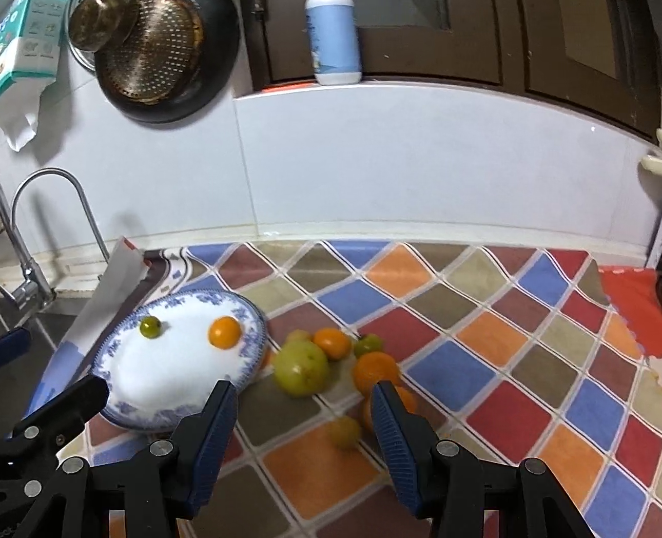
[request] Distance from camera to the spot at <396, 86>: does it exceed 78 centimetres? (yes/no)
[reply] No.
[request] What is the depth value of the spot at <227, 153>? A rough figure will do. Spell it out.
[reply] Forty centimetres.
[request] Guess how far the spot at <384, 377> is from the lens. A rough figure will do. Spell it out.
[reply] Twenty-five centimetres.
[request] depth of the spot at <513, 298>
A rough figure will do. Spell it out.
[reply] Thirty-seven centimetres.
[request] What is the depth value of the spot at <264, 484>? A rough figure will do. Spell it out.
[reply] Twenty centimetres.
